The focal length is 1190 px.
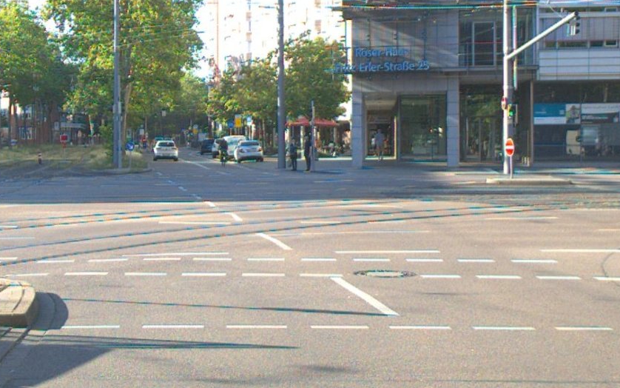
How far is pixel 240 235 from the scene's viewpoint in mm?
19995

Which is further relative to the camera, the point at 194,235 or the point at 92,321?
the point at 194,235

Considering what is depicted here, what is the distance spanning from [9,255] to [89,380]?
30.5 feet

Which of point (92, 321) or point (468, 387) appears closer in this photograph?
point (468, 387)

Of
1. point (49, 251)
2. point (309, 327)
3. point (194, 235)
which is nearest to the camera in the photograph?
point (309, 327)

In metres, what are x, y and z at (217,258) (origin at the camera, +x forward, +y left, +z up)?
(16.05, 1.24, -0.82)

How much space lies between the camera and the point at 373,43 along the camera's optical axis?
64579 mm

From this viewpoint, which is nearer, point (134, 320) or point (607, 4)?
point (134, 320)

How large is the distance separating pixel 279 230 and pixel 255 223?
1929mm

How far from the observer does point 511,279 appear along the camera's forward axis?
13.9 m

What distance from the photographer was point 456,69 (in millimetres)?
62436

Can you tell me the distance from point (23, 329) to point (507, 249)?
30.3 ft

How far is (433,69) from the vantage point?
6268 cm

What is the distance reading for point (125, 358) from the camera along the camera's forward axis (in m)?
8.62

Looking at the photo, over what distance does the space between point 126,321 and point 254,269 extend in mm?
4371

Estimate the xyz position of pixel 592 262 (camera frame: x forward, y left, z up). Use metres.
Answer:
(15.93, -3.68, -0.84)

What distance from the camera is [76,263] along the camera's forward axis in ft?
51.1

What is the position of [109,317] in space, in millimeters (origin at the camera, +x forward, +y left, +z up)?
(10648, 1797, -1052)

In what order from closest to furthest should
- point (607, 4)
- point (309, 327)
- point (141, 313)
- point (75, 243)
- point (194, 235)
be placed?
point (309, 327), point (141, 313), point (75, 243), point (194, 235), point (607, 4)

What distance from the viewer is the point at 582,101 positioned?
207 ft

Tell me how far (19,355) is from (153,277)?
5030mm

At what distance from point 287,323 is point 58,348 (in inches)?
84.7

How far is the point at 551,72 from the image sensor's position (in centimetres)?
6106
